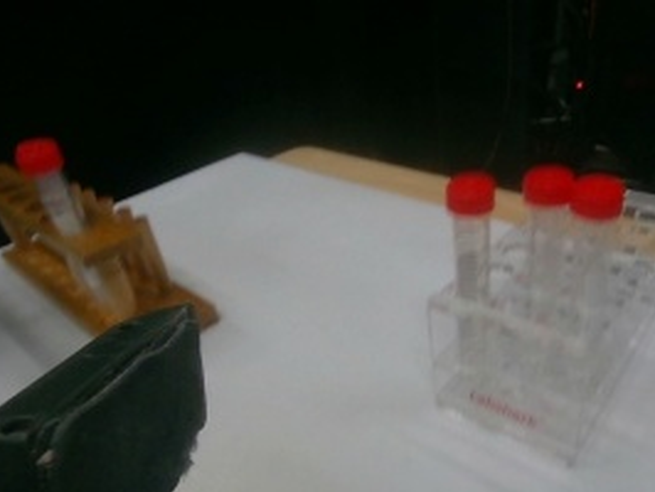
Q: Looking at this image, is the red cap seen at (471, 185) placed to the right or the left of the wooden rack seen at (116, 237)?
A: right
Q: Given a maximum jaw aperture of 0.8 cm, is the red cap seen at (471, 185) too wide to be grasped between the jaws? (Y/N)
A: Y
